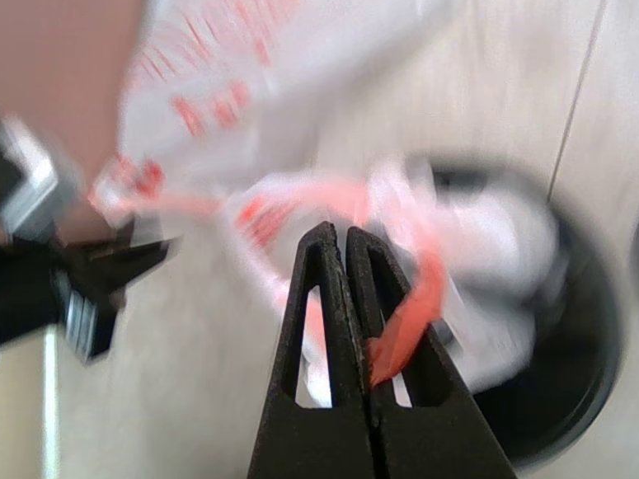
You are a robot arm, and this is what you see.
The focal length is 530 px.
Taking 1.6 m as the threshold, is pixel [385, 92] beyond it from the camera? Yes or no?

no

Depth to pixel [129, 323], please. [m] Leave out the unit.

0.893

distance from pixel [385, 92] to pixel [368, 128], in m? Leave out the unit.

0.050

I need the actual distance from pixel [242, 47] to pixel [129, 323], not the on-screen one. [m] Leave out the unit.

0.504

